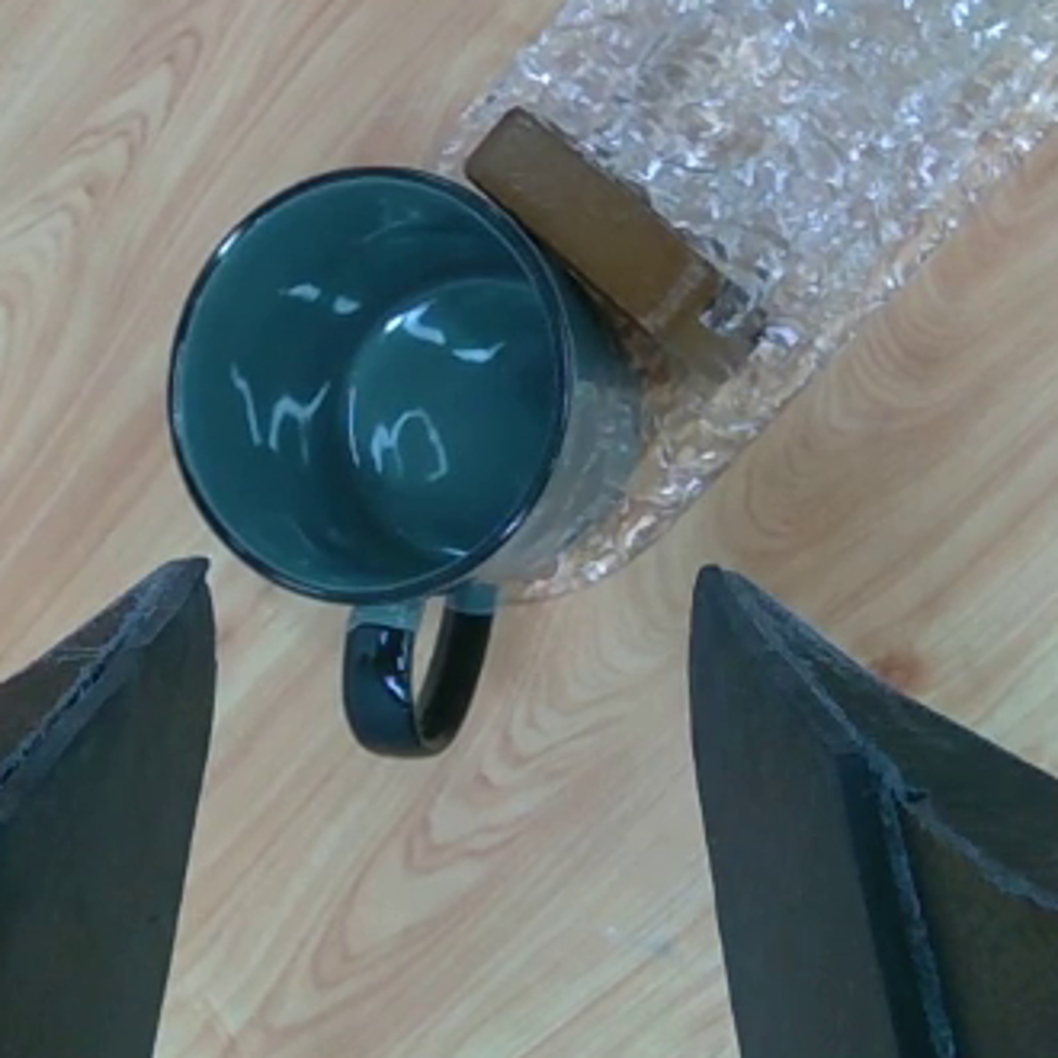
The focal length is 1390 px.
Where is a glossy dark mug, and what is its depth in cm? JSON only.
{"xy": [402, 379], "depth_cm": 36.7}
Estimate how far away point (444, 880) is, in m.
0.367
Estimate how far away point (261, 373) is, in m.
0.324
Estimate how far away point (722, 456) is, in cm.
34.8
